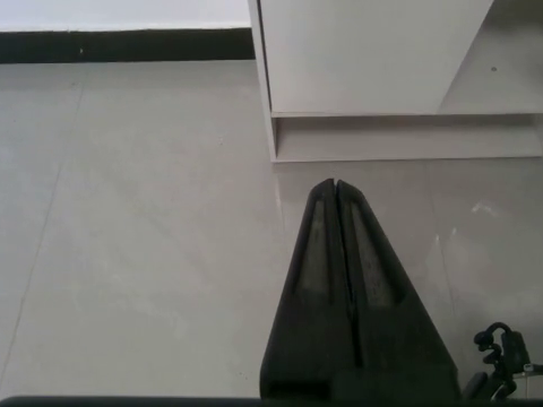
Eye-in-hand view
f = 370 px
[request] depth of the surface at (93, 145)
[inches] No need to be exact.
[reply] 26in
[request] If I drew a straight line from the surface at (157, 337) to the surface at (269, 128), how long would it be? [inches] No need to be exact.
[reply] 13in
[request] Is the surface at (157, 337) set back farther from the camera than the surface at (121, 159)? Return a boolean.
[reply] false
[request] Which is closer: the surface at (269, 128), the surface at (415, 69)?
[reply] the surface at (415, 69)
[request] What depth does the camera see the surface at (204, 209) at? [inches] No need to be exact.
[reply] 24in
[request] Find the depth of the surface at (101, 150). [inches] No need to be exact.
[reply] 26in
[request] Estimate the distance that separates the surface at (101, 150) and the surface at (415, 69). [inches] No need to be exact.
[reply] 20in
